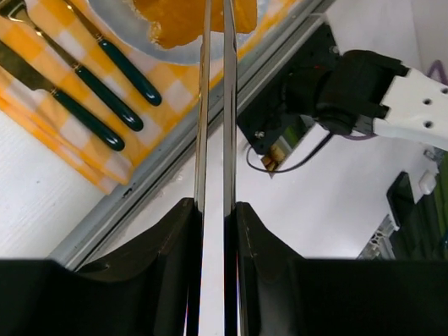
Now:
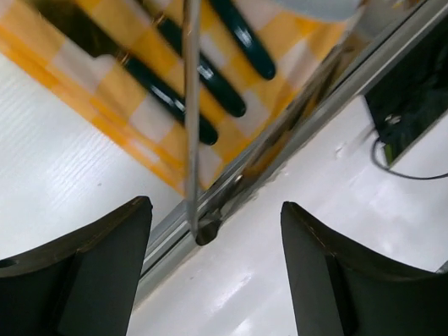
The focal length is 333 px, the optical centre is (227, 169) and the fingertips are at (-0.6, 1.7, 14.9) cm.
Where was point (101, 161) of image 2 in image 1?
[39, 164]
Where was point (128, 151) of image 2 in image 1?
[59, 155]
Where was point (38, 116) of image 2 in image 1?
out of view
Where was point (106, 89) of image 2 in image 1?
[42, 110]
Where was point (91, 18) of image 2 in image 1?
[31, 65]
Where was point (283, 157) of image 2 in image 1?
[180, 164]
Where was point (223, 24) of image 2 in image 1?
[120, 70]
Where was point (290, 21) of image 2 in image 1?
[166, 68]
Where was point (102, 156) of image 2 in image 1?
[40, 159]
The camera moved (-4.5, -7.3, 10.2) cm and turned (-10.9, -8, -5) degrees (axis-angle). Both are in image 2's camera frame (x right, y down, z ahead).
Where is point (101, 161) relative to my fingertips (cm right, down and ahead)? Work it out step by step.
Same point in image 1: (39, 164)
Lens distortion: small
Corrected for the turn = (39, 164) rotated by (10.9, 8, 5) degrees = (96, 88)
Shift in y = 88 - 161 = -73 px
Pixels from centre = 88 - 169 = -81 px
Depth = (focal length * move down - pixels from centre * move ahead) / shift = (333 * (-7.3) - (-81) * 10.2) / (-73) = (-2430.9 - (-826.2)) / (-73) = -1604.7 / (-73) = 22.0 cm
Right of the camera = (x - centre x) * depth / focal length = (101 - 227) * 22.0 / 333 = -8.3 cm
Down from the camera = (y - centre y) * depth / focal length = (161 - 169) * 22.0 / 333 = -0.5 cm
Offset = (right, down, depth) - fingertips = (-8.3, -0.5, 22.0) - (-0.6, 1.7, 14.9) = (-7.7, -2.2, 7.1) cm
Would the fingertips close on that exact spot? no
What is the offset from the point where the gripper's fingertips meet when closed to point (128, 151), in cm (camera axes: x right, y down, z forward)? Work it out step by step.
Same point in image 1: (59, 155)
Lens distortion: small
Corrected for the turn = (59, 155) rotated by (10.9, 8, 5) degrees = (114, 81)
Shift in y = 81 - 151 = -70 px
Pixels from centre = 81 - 169 = -88 px
Depth = (focal length * move down - pixels from centre * move ahead) / shift = (333 * (-7.3) - (-88) * 10.2) / (-70) = (-2430.9 - (-897.6)) / (-70) = -1533.3 / (-70) = 21.9 cm
Right of the camera = (x - centre x) * depth / focal length = (128 - 227) * 21.9 / 333 = -6.5 cm
Down from the camera = (y - centre y) * depth / focal length = (151 - 169) * 21.9 / 333 = -1.2 cm
Offset = (right, down, depth) - fingertips = (-6.5, -1.2, 21.9) - (-0.6, 1.7, 14.9) = (-5.9, -2.9, 7.0) cm
Would the fingertips close on that exact spot? no
